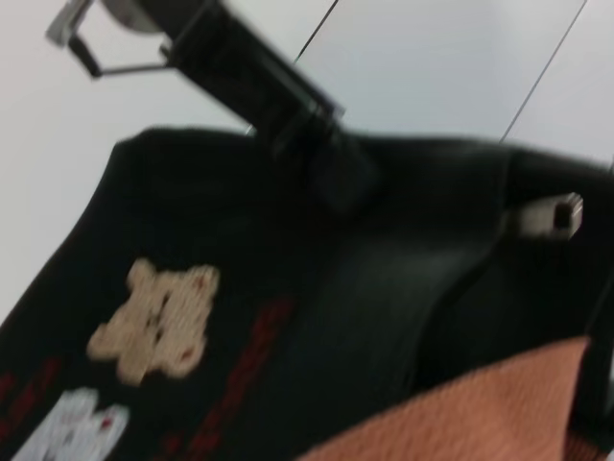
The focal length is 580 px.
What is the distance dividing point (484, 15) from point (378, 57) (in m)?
0.136

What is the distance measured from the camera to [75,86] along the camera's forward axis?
703 mm

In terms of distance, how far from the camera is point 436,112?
677 millimetres

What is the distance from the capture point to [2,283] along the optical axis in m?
0.723

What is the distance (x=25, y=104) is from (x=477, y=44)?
0.531 m

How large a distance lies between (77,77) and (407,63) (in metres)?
0.400

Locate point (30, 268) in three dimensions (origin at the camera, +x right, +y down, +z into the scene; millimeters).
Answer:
(-355, 46, 736)

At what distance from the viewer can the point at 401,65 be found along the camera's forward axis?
0.729 metres

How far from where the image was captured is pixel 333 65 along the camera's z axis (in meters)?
0.784

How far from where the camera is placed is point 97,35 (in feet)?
2.297

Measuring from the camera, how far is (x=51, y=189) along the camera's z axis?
0.723 m

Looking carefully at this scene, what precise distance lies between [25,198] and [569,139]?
2.026 ft

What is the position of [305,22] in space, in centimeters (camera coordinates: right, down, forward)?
(-1.1, -30.1, 84.1)

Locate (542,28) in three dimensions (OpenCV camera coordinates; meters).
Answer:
(0.258, -0.229, 0.661)

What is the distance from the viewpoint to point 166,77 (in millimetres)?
762

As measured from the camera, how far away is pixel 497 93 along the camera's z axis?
25.62 inches

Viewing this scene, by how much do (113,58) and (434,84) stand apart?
391mm

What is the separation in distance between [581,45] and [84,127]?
580mm

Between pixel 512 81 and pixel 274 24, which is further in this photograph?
pixel 274 24

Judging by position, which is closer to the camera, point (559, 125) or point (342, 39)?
point (559, 125)
